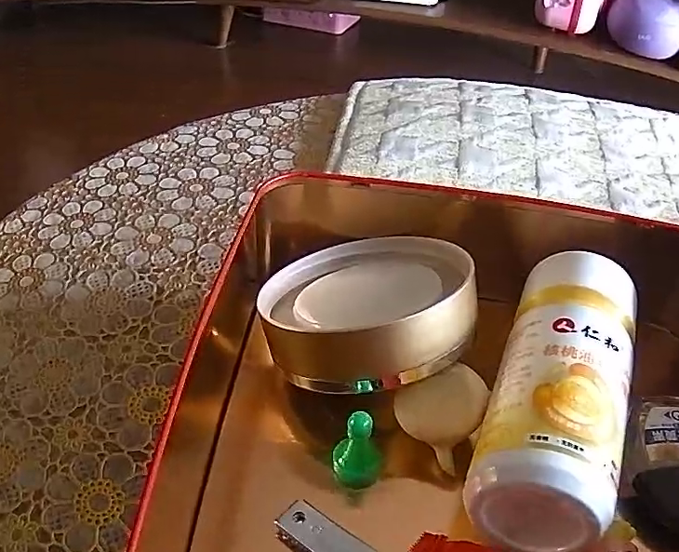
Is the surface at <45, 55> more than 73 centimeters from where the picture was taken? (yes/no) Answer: yes
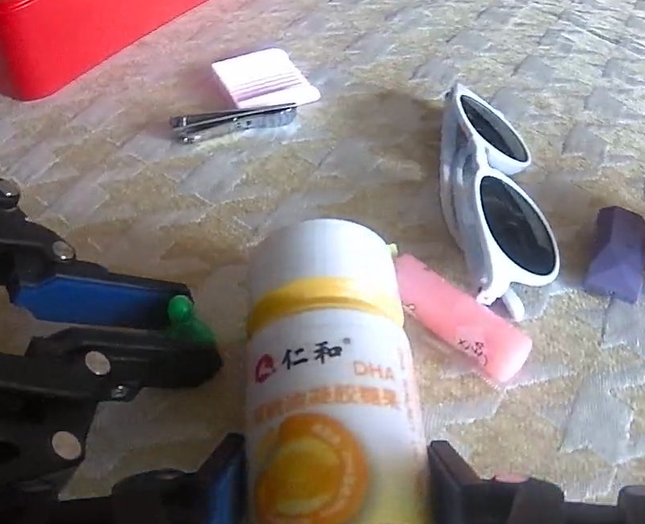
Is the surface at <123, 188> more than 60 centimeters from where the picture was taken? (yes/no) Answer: no
